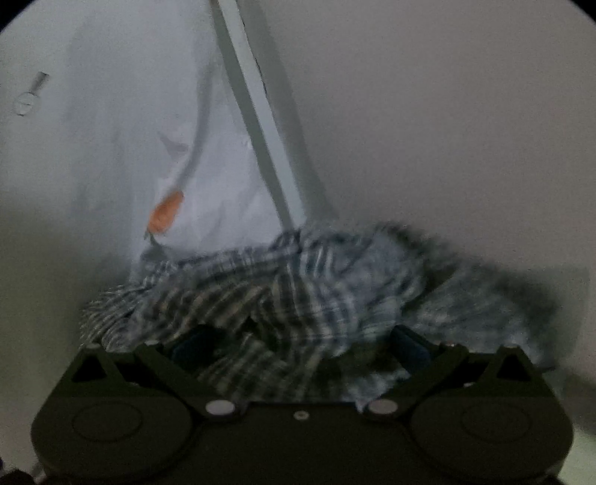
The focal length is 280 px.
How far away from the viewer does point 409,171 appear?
0.745ft

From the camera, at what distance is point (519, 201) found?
0.155 metres

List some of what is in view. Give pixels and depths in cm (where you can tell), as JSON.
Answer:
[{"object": "checked garment", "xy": [298, 298]}, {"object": "plain pale wall", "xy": [447, 131], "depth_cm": 17.5}]

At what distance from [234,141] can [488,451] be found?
0.297 metres

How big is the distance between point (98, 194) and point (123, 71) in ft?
0.456

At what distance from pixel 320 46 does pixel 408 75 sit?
0.317ft

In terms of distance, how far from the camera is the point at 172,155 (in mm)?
248

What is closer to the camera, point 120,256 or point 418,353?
point 418,353

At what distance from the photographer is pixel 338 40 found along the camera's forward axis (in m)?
0.192

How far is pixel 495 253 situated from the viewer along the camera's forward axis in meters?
0.195

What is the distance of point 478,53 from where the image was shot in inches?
4.62

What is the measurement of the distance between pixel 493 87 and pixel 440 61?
4.2 centimetres

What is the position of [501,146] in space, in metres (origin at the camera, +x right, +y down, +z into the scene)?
(0.139, -0.074, 0.145)

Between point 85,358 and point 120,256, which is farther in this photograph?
point 120,256

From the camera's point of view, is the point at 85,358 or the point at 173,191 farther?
the point at 173,191

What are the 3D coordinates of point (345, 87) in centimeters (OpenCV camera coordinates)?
(4.0, -15.4, 22.3)

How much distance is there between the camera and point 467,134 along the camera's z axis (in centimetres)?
16.3

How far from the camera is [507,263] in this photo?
18.9 centimetres
